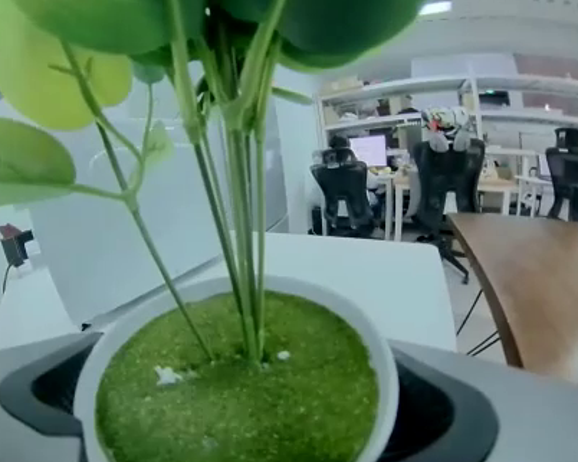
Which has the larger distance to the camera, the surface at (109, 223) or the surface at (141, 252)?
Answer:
surface at (141, 252)
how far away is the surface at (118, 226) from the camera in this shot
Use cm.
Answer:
21.1
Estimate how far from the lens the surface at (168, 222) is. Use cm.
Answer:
27.2
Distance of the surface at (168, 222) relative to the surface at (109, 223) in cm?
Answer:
8.3
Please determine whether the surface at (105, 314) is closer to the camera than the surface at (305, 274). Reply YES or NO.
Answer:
YES
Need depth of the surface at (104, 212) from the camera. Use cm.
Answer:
19.4
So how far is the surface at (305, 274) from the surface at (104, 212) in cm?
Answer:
28.8
